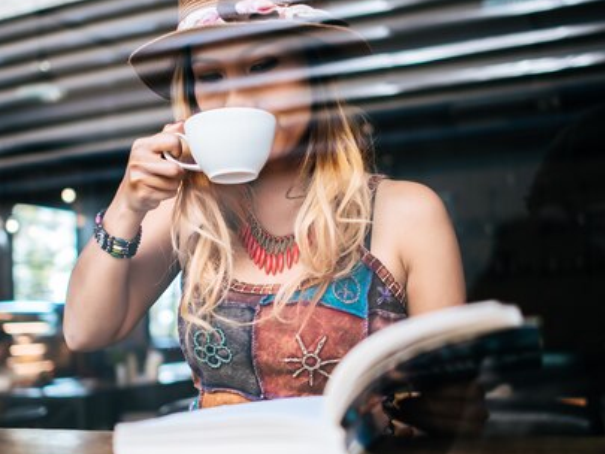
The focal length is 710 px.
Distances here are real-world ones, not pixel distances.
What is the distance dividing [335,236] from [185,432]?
27.2 inches

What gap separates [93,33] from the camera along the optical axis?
267 cm

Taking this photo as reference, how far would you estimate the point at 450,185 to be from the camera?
384cm

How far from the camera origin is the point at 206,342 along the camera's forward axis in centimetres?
129

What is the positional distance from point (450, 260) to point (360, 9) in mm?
1025

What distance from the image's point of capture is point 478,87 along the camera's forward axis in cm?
310

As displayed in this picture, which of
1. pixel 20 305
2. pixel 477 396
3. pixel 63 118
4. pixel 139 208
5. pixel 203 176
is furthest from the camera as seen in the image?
pixel 63 118

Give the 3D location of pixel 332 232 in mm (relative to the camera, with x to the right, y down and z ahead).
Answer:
(55, 10, 1327)

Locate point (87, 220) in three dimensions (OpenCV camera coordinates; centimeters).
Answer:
(-50, -2, 164)

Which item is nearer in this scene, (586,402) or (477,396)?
(477,396)

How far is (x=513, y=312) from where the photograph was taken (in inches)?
25.0

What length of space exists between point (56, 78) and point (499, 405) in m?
2.79

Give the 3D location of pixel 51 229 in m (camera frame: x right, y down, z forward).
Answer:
(-1.03, 0.01, 2.86)

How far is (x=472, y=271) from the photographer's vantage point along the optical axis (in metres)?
1.69

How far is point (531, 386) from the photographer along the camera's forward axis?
1.47 m

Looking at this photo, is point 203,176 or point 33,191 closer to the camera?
point 203,176

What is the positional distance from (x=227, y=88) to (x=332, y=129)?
0.24 m

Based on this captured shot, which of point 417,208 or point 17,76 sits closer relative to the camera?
point 417,208

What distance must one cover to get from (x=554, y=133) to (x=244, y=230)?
2441mm

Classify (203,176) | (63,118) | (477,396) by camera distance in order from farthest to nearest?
(63,118) → (203,176) → (477,396)

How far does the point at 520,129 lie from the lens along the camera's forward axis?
369 centimetres

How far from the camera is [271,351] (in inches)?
49.2

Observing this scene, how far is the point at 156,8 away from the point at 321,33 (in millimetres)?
927
